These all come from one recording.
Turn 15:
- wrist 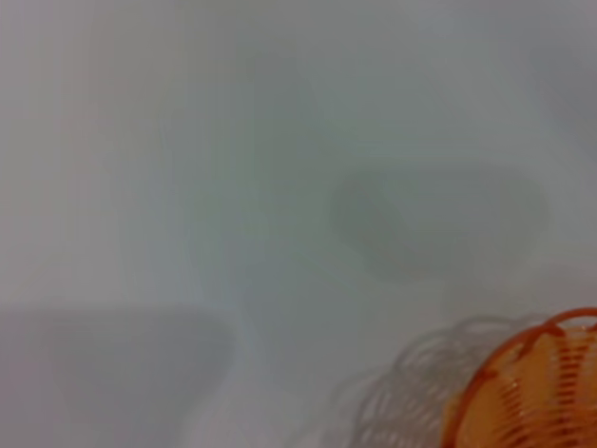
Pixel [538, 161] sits 0.304 m from the camera.
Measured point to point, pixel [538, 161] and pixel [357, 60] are 0.107 m apart.
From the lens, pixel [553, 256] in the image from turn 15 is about 0.282 m away.
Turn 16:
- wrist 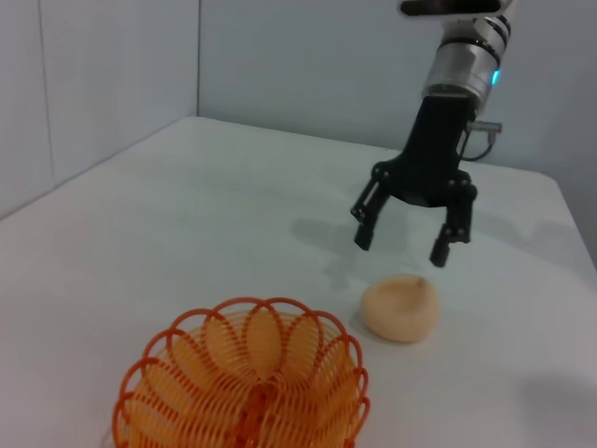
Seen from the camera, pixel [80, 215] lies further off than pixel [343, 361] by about 0.220 m.
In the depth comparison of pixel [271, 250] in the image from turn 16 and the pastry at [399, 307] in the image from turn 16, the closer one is the pastry at [399, 307] in the image from turn 16.
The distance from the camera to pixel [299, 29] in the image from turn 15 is 0.298 m.
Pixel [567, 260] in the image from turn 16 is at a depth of 0.635 m.
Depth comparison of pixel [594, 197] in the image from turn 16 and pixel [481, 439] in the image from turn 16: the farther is pixel [594, 197] in the image from turn 16.
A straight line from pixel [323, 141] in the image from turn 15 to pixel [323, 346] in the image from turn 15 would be 0.096 m long.
